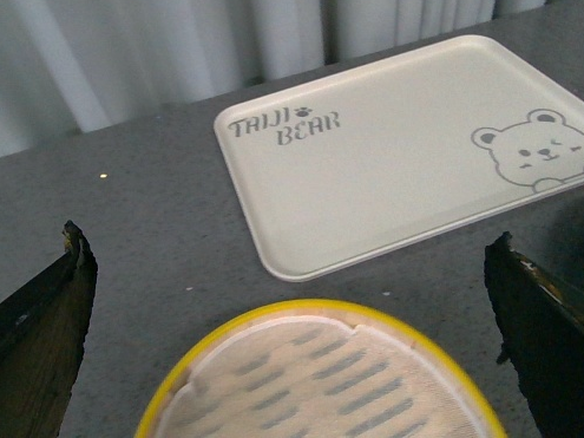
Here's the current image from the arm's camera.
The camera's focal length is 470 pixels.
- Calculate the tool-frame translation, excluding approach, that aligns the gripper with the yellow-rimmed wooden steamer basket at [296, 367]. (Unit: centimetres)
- Go 3.0 cm right and 22.1 cm down.
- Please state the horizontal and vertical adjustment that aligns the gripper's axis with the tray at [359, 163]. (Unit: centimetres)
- It's 11.9 cm right and 18.9 cm down.
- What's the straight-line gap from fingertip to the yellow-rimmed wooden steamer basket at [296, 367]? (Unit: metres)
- My estimate: 0.262 m.
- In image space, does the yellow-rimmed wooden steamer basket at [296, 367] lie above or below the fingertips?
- In the picture, the yellow-rimmed wooden steamer basket at [296, 367] is below the fingertips.
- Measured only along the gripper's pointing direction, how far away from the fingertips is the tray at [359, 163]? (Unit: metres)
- About 0.366 m, forward only.
